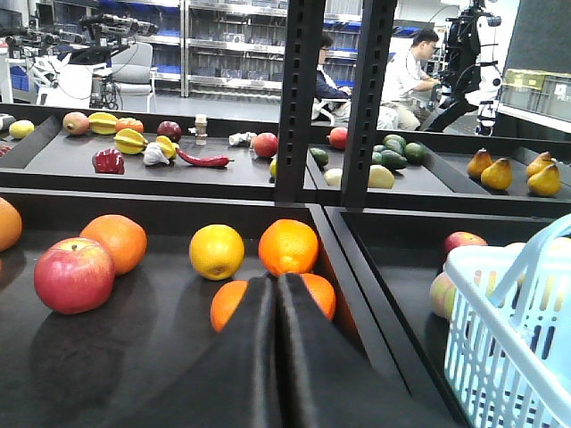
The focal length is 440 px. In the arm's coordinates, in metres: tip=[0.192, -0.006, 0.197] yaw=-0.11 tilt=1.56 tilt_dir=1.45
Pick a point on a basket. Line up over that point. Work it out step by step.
Basket: pixel (508, 348)
Spot straight below the gripper: below the picture
Gap right in the picture ≈ 0.204 m
Gap up in the picture ≈ 0.170 m
Picture right, in the arm's axes = (cos(yaw), sin(yaw)) = (cos(-0.11), sin(-0.11)) = (0.994, -0.110)
Picture up, in the arm's axes = (-sin(yaw), cos(yaw)) = (0.110, 0.994)
Move = gap right · picture right + gap up · picture up = 0.204 · (0.994, -0.110) + 0.170 · (0.110, 0.994) = (0.221, 0.147) m
New position = tip + move = (0.192, -0.006) + (0.221, 0.147) = (0.413, 0.141) m
Distance to move = √(0.221² + 0.147²) = 0.265 m
Already lined up (within 0.02 m)? 0.265 ≥ 0.02, so no
